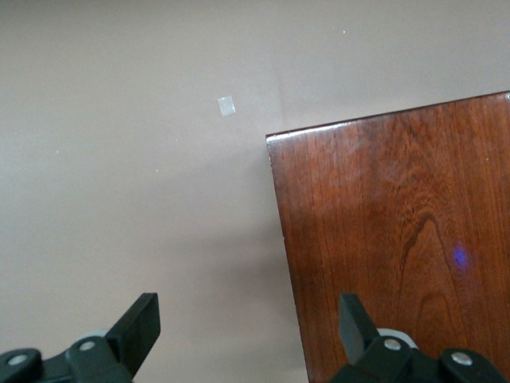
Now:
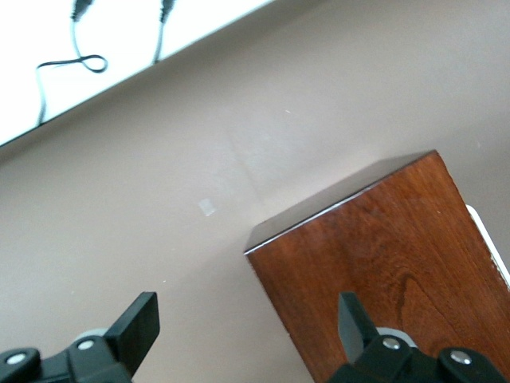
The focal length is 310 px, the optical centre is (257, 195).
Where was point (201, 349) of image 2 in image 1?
[173, 251]
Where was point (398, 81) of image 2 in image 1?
[471, 37]
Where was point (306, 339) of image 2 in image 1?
[300, 249]
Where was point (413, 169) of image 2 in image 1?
[479, 103]
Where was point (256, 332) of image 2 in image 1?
[235, 252]
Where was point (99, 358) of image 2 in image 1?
on the gripper
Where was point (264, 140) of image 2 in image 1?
[308, 54]
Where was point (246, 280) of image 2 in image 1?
[242, 196]
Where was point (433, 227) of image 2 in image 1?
[475, 174]
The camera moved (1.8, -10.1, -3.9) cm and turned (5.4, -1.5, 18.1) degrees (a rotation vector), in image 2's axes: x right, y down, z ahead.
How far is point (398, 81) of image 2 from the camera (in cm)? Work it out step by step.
Same point in image 1: (471, 37)
Lens distortion: small
Corrected for the turn = (471, 37) rotated by (-5.4, 1.5, -18.1) degrees = (418, 13)
Disparity in y = 13 - 81 = -68 px
Pixels from centre = 13 - 195 = -182 px
Depth = (focal length * move down - pixels from centre * move ahead) / disparity = (310 * (-10.1) - (-182) * (-3.9)) / (-68) = (-3131 - 709.8) / (-68) = -3840.8 / (-68) = 56.5 cm
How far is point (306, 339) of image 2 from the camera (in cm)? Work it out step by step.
Same point in image 1: (300, 249)
Lens distortion: small
Corrected for the turn = (300, 249) rotated by (-5.4, 1.5, -18.1) degrees = (329, 262)
Disparity in y = 262 - 339 = -77 px
Pixels from centre = 262 - 195 = 67 px
Depth = (focal length * move down - pixels from centre * move ahead) / disparity = (310 * (-10.1) - 67 * (-3.9)) / (-77) = (-3131 - (-261.3)) / (-77) = -2869.7 / (-77) = 37.3 cm
